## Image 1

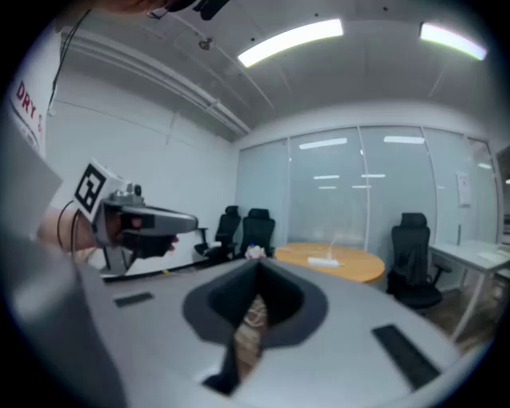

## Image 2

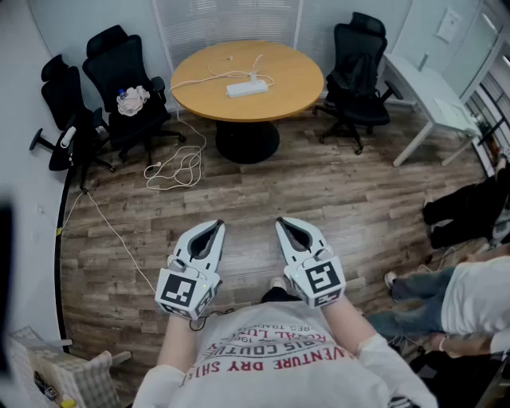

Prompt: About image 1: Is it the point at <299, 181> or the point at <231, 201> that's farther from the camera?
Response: The point at <231, 201>.

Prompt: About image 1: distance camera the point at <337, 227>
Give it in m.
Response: 1.34 meters.

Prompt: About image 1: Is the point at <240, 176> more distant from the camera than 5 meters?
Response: No.

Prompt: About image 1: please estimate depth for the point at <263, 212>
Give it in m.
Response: 1.85 meters.

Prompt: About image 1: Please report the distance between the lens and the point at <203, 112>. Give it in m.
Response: 1.96 meters.

